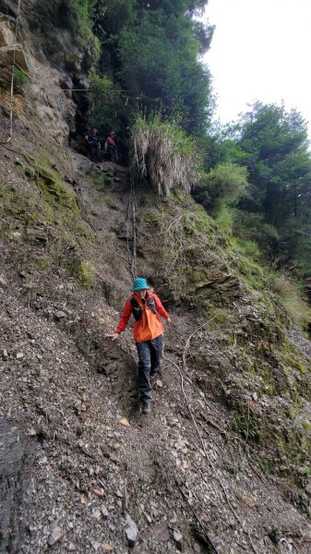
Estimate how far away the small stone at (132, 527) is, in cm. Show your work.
Edges: (130, 516), (129, 544)
Real span ≈ 24.6 cm
Span in the image = sqrt((130 - 129)^2 + (544 - 516)^2) = 28 px
Focal length ≈ 240 px
Distance = focal length * real span / span in the image = 240 * 24.6 / 28 = 210.9 cm
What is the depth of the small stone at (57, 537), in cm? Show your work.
Edges: (62, 529), (48, 544)
Real span ≈ 15.5 cm
Span in the image = sqrt((62 - 48)^2 + (544 - 529)^2) = 21 px
Distance = focal length * real span / span in the image = 240 * 15.5 / 21 = 177.1 cm
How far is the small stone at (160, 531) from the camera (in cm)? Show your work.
Edges: (149, 533), (169, 533)
Real span ≈ 18.2 cm
Span in the image = 169 - 149 = 20 px
Distance = focal length * real span / span in the image = 240 * 18.2 / 20 = 218.4 cm
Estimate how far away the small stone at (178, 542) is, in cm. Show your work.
Edges: (177, 530), (179, 551)
Real span ≈ 18.7 cm
Span in the image = sqrt((179 - 177)^2 + (551 - 530)^2) = 21 px
Distance = focal length * real span / span in the image = 240 * 18.7 / 21 = 213.7 cm
